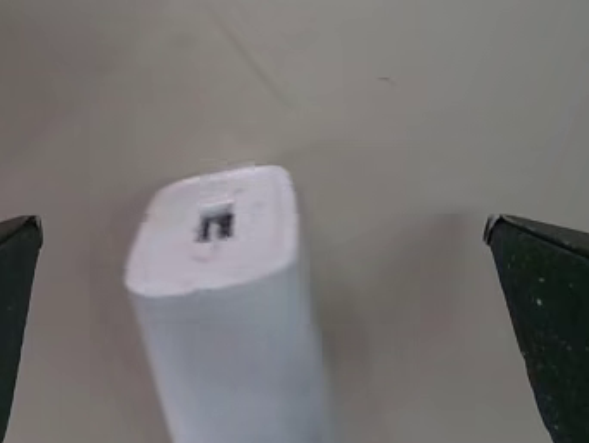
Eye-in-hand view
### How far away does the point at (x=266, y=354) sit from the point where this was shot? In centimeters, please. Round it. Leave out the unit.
10

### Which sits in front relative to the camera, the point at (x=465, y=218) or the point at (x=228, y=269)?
point at (x=228, y=269)

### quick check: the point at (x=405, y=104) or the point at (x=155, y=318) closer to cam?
point at (x=155, y=318)

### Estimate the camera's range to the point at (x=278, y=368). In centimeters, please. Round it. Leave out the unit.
10

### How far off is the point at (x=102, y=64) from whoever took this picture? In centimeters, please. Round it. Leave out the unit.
11

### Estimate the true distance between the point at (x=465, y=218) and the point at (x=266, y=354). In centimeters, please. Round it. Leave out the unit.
5

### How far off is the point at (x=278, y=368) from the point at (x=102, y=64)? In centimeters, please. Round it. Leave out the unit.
6

